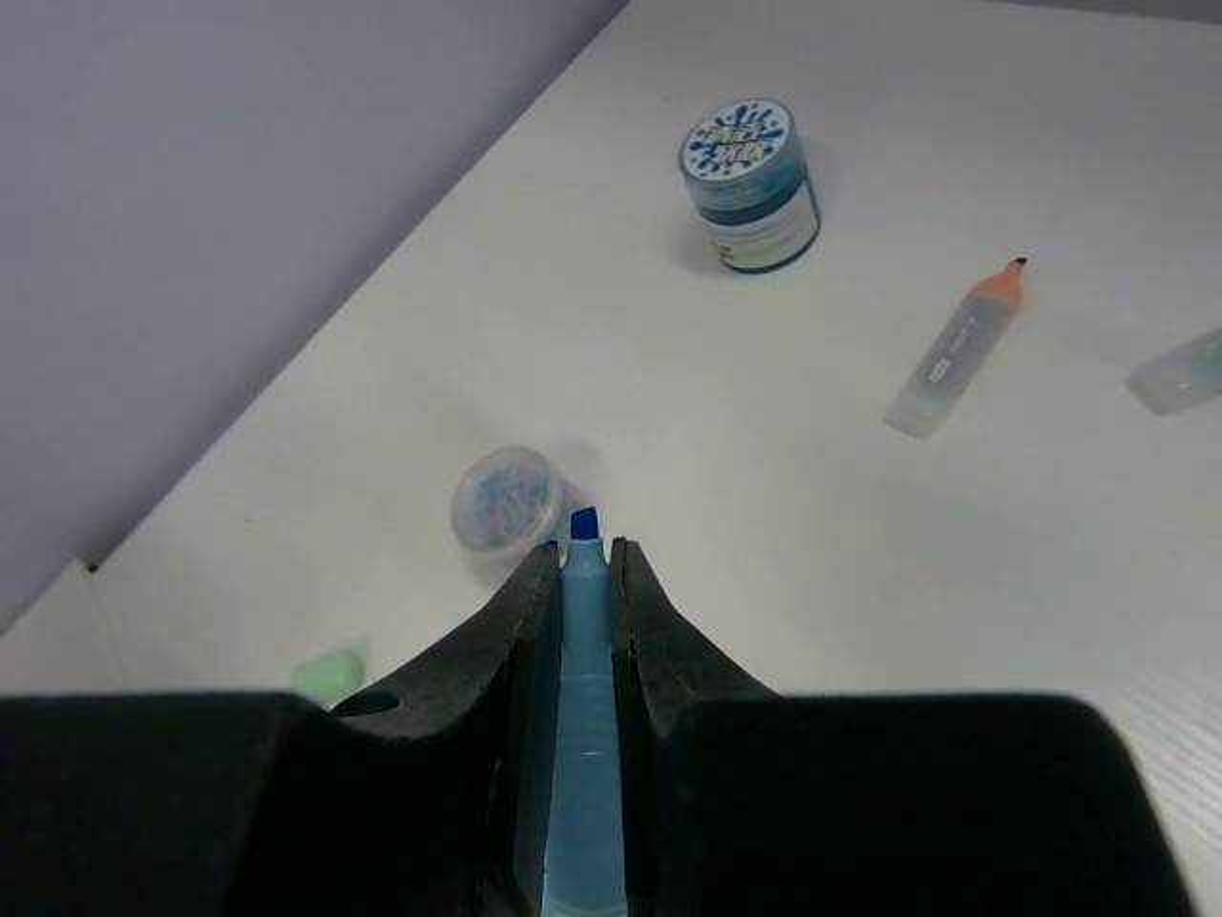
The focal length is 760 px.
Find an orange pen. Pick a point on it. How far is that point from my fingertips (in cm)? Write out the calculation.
Where the fingertips would meet: at (588, 562), depth ≈ 14.9 cm
Orange pen: at (978, 323), depth ≈ 34.9 cm
Forward = object depth - fingertip depth = 34.9 - 14.9 = 20.0 cm
Right of the fingertips ≈ 17.4 cm
Down from the fingertips ≈ -8.5 cm
Distance = √(forward² + right² + down²) = √(20.0² + 17.4² + (-8.5)²) = 27.8 cm
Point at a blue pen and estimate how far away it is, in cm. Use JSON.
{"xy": [583, 879], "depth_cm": 13.6}
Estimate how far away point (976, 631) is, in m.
0.299
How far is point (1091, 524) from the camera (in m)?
0.299
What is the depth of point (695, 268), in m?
0.462
